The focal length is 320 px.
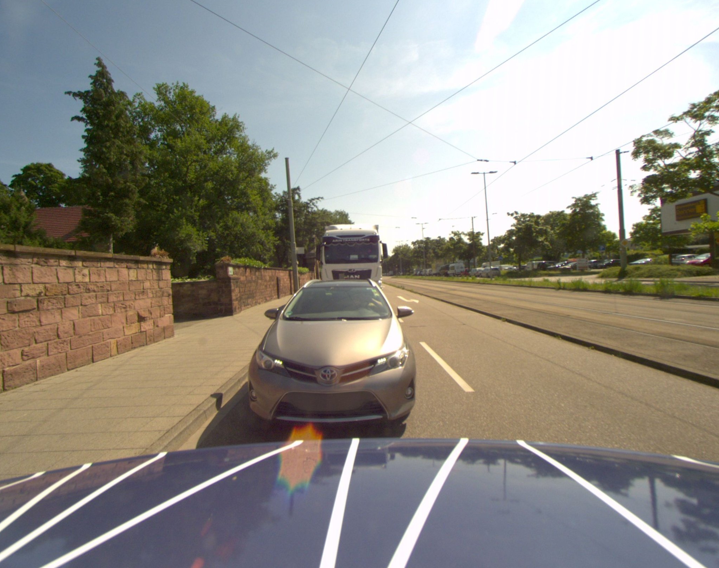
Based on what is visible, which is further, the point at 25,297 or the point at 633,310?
the point at 633,310

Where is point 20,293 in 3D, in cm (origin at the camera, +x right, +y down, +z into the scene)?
(-475, 14, 443)

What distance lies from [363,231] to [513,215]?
39.7m

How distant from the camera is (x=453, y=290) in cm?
2461

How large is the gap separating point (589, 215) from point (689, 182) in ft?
69.3

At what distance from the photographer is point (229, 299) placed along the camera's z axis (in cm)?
1245

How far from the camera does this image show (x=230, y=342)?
26.2ft

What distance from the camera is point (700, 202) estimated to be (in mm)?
26471

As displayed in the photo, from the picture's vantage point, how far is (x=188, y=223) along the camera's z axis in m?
23.9

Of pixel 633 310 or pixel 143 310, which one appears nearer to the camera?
pixel 143 310

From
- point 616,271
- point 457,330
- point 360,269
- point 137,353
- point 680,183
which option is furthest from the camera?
point 616,271

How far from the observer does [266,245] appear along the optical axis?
3258 centimetres

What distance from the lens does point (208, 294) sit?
1282 cm

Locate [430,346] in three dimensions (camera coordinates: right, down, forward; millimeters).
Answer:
(1575, 1404, 7213)

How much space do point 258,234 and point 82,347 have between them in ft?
80.3

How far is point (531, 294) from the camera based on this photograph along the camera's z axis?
17414 mm

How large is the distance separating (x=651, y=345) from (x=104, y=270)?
10508mm

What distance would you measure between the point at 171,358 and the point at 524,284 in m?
21.8

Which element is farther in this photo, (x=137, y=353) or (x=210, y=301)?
(x=210, y=301)

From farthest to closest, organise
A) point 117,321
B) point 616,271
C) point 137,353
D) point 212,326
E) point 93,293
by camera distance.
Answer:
1. point 616,271
2. point 212,326
3. point 137,353
4. point 117,321
5. point 93,293

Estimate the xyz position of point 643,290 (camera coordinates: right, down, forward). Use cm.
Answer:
(1153, 27, 1320)

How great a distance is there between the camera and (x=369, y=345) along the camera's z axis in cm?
339

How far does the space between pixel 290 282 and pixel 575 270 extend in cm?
3827
